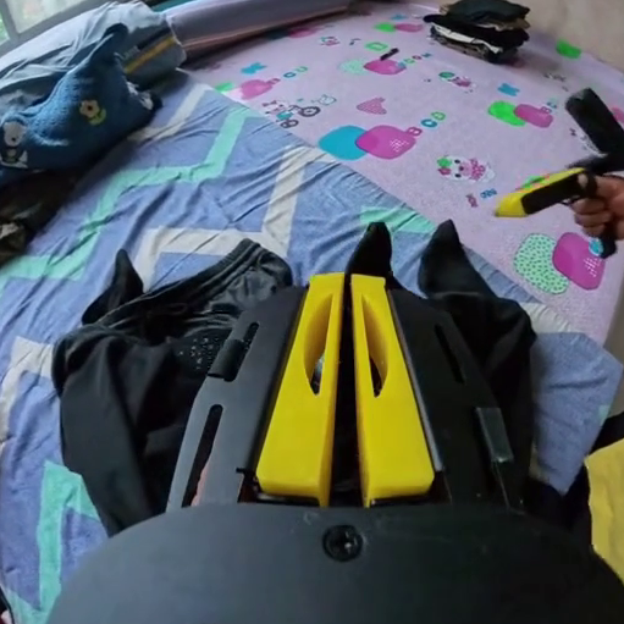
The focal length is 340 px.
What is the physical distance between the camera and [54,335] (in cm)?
57.6

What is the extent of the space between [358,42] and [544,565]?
68.22 inches

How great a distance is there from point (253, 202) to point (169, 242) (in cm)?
19.2

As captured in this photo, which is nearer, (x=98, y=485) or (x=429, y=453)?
(x=429, y=453)

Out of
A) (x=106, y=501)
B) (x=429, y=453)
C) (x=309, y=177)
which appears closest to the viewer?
(x=429, y=453)

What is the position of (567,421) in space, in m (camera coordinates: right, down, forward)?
(0.378, 0.177, 0.415)

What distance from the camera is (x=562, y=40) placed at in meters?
1.097

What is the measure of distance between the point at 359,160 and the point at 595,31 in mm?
1582

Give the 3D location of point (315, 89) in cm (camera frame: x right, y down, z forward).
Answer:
(-0.6, -74.8, 101.4)

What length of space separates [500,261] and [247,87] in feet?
3.406

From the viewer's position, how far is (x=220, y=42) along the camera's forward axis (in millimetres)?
1234

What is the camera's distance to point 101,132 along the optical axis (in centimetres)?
77.8

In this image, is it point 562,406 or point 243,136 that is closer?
point 562,406

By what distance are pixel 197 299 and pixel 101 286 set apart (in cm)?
24.9

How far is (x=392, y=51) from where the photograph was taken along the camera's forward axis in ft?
3.809

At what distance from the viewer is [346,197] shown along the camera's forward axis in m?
0.675

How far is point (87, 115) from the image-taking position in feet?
2.345

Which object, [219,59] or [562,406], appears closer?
[562,406]

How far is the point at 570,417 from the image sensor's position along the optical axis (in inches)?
16.40

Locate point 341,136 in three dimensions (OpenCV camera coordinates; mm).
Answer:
(72, -483, 867)

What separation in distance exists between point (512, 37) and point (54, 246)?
1805mm

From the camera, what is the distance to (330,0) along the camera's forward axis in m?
1.374

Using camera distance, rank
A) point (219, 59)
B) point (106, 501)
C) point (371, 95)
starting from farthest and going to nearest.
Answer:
point (219, 59) > point (371, 95) > point (106, 501)
